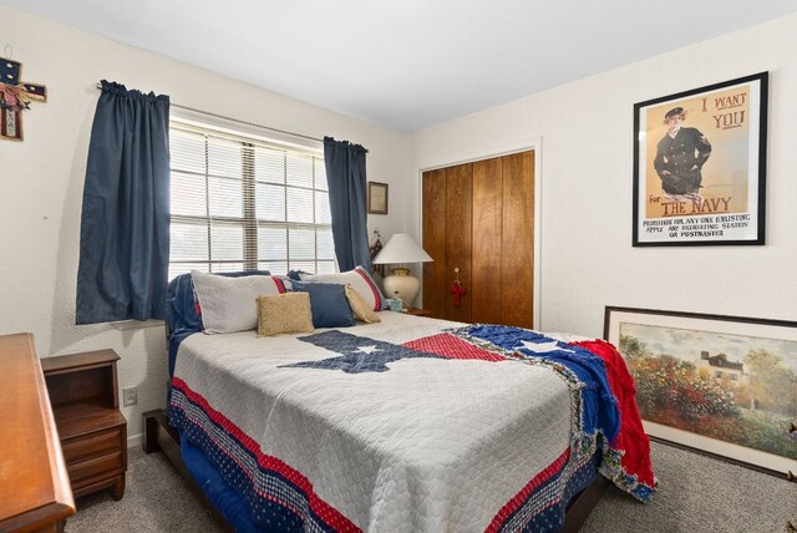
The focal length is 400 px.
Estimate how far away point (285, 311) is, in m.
2.41
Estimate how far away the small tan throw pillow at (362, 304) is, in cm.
280.3
